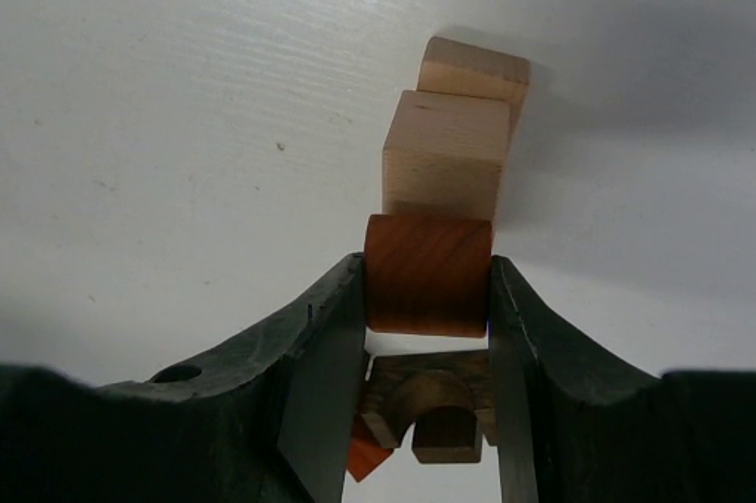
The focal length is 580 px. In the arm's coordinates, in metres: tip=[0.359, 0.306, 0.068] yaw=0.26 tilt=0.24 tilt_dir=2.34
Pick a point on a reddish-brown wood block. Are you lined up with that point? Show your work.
Reddish-brown wood block: pixel (429, 274)
Where the gripper would land: (427, 268)
Error right in the image ≈ 0.002 m
Error up in the image ≈ 0.007 m
Image right, in the arm's axes = (cos(yaw), sin(yaw)) = (cos(0.26), sin(0.26)) = (0.966, 0.257)
Image up, in the arm's axes = (-sin(yaw), cos(yaw)) = (-0.257, 0.966)
Move = error right × image right + error up × image up = 0.002 × (0.966, 0.257) + 0.007 × (-0.257, 0.966) = (0.000, 0.007) m
New position = tip + move = (0.359, 0.306) + (0.000, 0.007) = (0.359, 0.313) m
Length of the move = √(0.000² + 0.007²) = 0.007 m
Lined up (within 0.02 m)? 0.007 < 0.02, so yes
